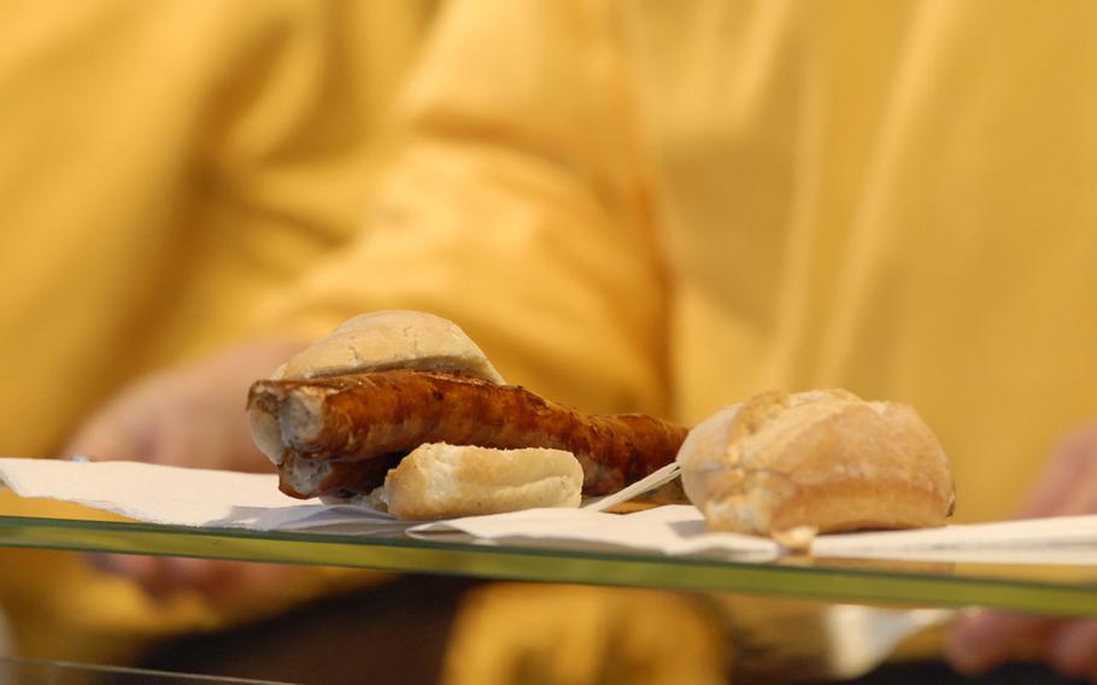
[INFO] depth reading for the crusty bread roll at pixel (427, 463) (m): 0.698
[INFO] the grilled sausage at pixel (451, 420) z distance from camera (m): 0.730
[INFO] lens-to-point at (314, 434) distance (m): 0.690
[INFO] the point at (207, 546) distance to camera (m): 0.625
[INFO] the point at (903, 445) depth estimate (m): 0.697
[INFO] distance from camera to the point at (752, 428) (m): 0.702
